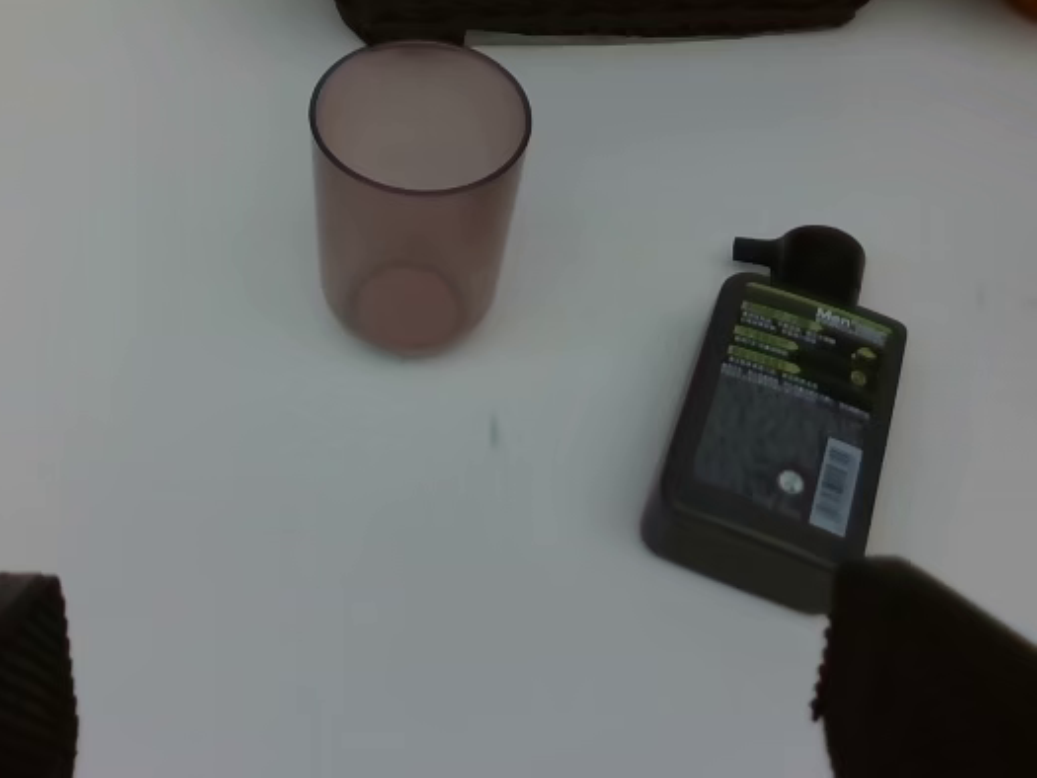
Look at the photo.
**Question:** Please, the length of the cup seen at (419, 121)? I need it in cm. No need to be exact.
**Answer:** I'd guess 11 cm.

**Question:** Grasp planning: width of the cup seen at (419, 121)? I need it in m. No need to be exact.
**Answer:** Something like 0.06 m.

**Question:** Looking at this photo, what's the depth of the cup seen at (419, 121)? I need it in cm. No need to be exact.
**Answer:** That's 41 cm.

